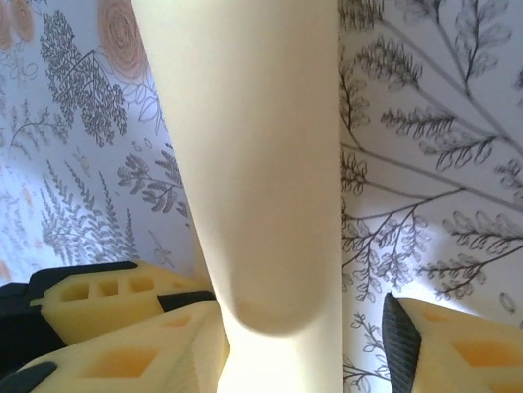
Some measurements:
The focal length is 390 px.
> In this wrist-cam shot, should you move up or down to point straight at the sheet near (249, 131)?
up
> Does the sheet near (249, 131) lie left or right of the jaws?
left
